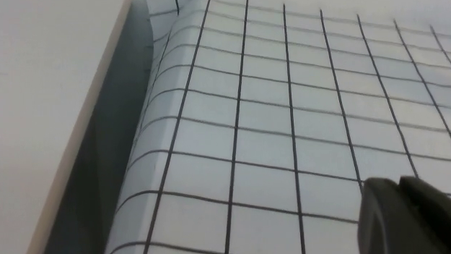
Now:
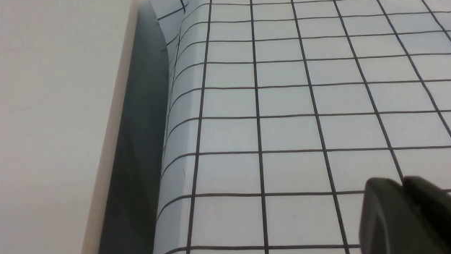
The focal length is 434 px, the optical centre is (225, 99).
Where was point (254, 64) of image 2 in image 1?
[240, 76]
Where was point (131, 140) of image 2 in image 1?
[96, 131]
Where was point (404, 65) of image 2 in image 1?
[382, 106]
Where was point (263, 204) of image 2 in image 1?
[229, 212]
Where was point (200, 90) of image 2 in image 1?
[183, 90]
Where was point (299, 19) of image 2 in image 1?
[289, 43]
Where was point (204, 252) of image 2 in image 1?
[163, 250]
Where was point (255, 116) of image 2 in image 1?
[234, 127]
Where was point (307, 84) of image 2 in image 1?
[288, 105]
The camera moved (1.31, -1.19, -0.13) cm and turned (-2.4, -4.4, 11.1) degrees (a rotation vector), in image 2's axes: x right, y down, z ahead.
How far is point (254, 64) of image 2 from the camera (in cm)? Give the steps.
Same point in image 1: (240, 76)
Lens distortion: small
With the camera's turn undone = (240, 76) rotated by (2.4, 4.4, -11.1) degrees = (267, 52)
Disparity in x = 267 - 254 = 13 px
Pixels from centre = 267 - 225 = 42 px
Depth = (focal length * move right - pixels from centre * move ahead) / disparity = (434 * 1.31 - 42 * (-0.13)) / 13 = (568.54 - (-5.46)) / 13 = 574 / 13 = 44.2 cm
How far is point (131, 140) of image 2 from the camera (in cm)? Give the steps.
Same point in image 1: (96, 131)
Lens distortion: small
With the camera's turn undone = (96, 131) rotated by (2.4, 4.4, -11.1) degrees = (138, 133)
Disparity in x = 138 - 131 = 7 px, too small to triangulate
Depth ~ 74.5 cm
